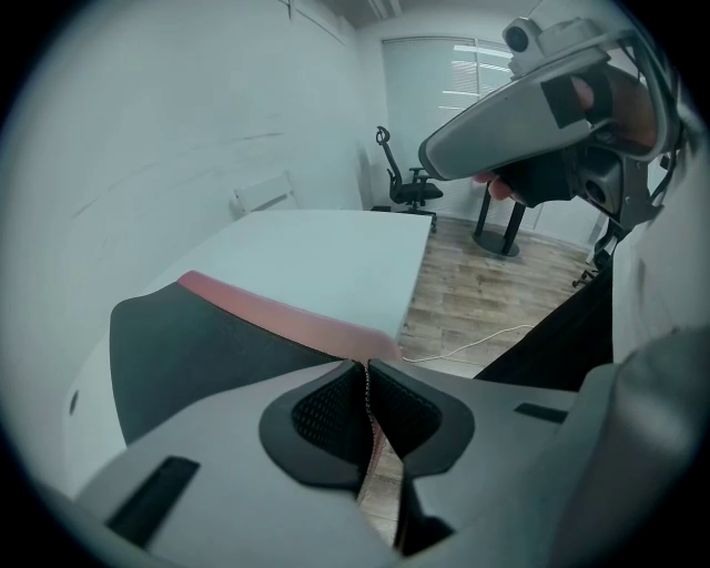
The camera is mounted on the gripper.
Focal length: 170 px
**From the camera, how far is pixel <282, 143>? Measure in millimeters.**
703 mm

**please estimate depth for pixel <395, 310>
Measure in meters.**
0.161 m

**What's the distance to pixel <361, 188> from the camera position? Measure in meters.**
1.751 m

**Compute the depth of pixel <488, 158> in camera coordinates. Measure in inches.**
2.0 in

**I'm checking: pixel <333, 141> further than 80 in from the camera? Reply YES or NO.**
NO

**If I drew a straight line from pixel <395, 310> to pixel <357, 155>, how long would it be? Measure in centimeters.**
190.7 cm

